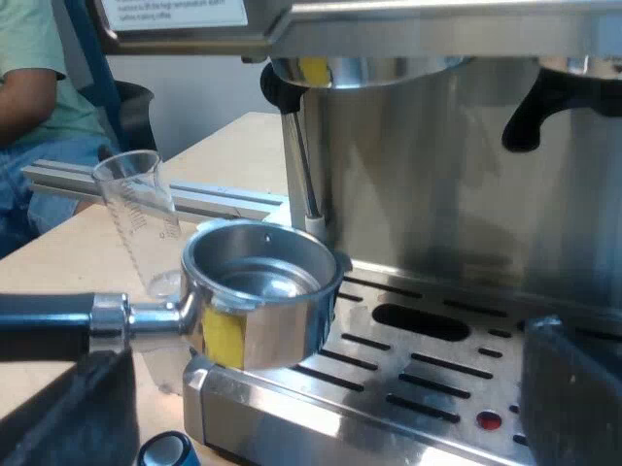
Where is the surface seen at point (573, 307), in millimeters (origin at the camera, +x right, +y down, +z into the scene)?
(135, 34, 319)

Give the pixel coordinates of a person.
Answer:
(34, 107)

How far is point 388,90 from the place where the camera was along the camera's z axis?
317 mm

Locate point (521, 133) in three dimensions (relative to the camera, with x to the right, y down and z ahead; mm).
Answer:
(76, -42, 225)

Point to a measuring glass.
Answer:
(141, 209)

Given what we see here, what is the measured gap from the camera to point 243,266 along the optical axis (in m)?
0.243

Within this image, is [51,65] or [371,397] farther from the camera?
[51,65]

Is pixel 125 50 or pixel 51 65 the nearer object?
pixel 125 50

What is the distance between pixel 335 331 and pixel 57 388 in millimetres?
248

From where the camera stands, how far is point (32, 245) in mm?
609

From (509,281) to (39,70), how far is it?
87.6cm

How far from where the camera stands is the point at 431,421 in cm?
27.0

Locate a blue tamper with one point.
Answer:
(165, 451)

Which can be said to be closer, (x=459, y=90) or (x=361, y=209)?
(x=459, y=90)

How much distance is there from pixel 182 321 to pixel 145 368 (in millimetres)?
222

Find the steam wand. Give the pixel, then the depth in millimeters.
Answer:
[301,165], 361 millimeters

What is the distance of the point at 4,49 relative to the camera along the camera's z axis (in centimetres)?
93.2

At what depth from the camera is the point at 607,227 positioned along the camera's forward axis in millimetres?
293

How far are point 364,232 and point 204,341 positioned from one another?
0.181 meters

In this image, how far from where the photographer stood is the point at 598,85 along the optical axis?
22.1cm

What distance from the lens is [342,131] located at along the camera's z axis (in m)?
0.344
